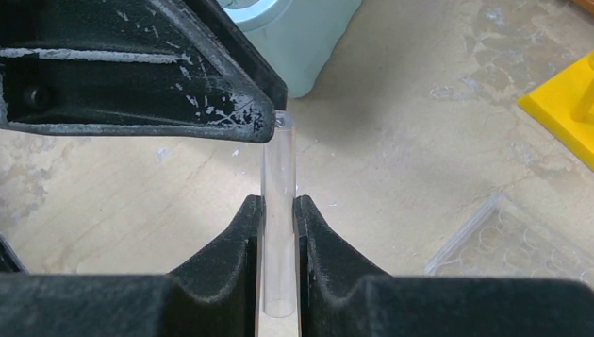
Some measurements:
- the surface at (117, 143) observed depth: 43.5 cm
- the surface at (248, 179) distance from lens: 37.4 cm
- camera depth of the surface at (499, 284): 3.5 cm
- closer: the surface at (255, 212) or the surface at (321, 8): the surface at (255, 212)
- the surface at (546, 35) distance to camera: 34.3 cm
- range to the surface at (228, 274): 7.8 cm
